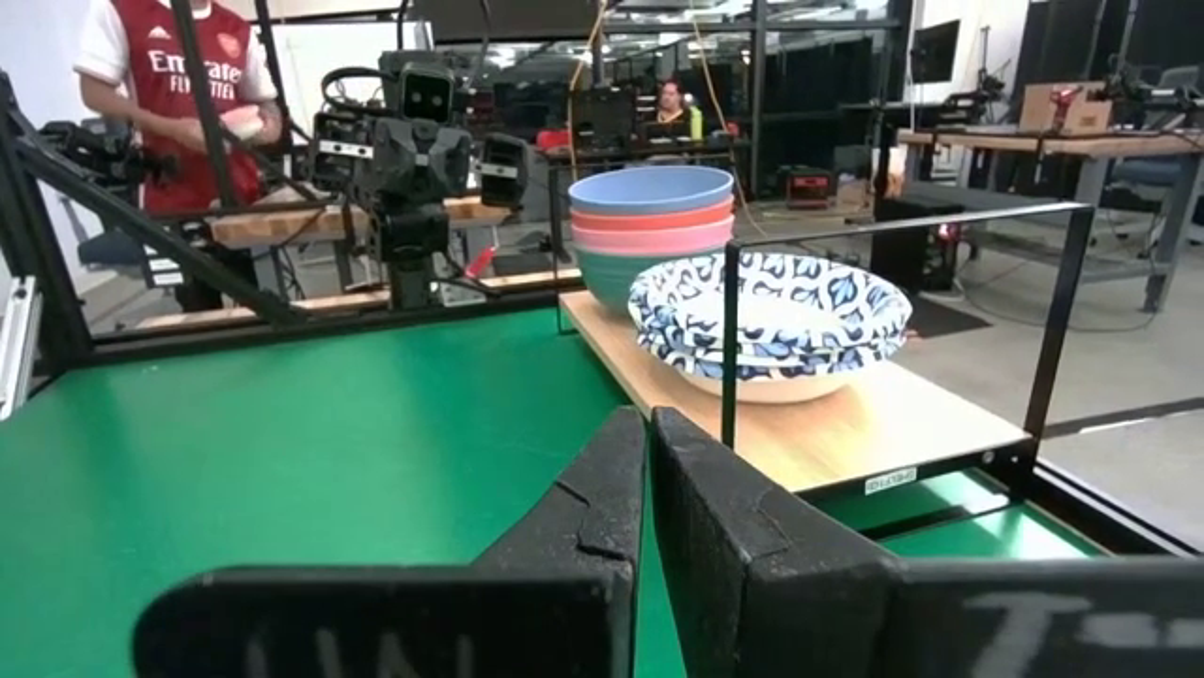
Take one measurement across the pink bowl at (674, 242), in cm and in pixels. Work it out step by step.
Actual size ≈ 13.3 cm
Opposite edges: (575, 241), (731, 233)
Size in pixels = √((731 - 575)² + (241 - 233)²) = 156 px
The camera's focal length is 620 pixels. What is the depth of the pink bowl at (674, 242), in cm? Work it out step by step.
Depth = focal length × actual size / size in pixels = 620 × 13.3 / 156 = 52.9 cm
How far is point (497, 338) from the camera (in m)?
0.668
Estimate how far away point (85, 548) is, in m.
0.367
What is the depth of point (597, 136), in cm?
419.5
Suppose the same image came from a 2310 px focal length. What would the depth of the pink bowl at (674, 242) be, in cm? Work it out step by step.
Depth = focal length × actual size / size in pixels = 2310 × 13.3 / 156 = 196.9 cm
